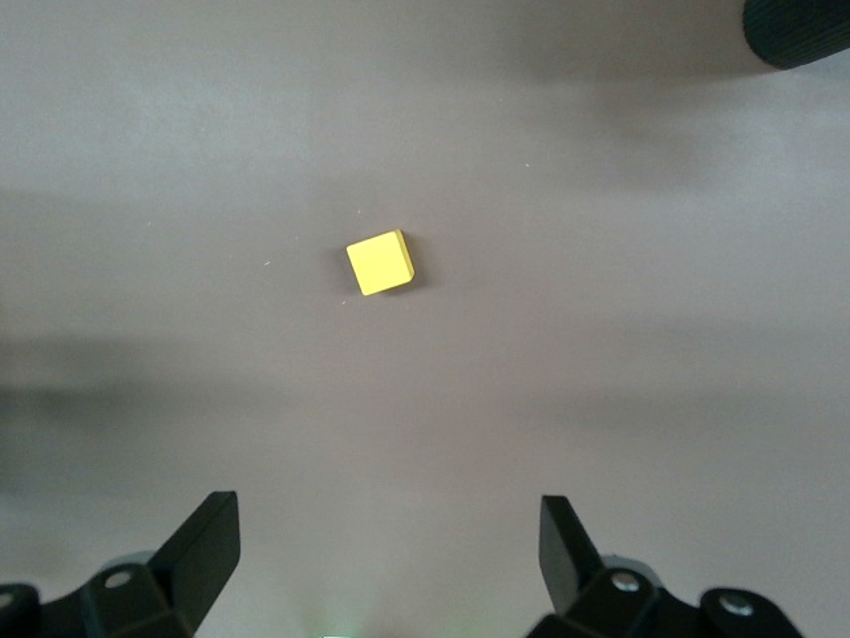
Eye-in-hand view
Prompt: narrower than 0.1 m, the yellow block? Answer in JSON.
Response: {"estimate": true}

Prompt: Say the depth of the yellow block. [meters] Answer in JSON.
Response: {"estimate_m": 0.48}

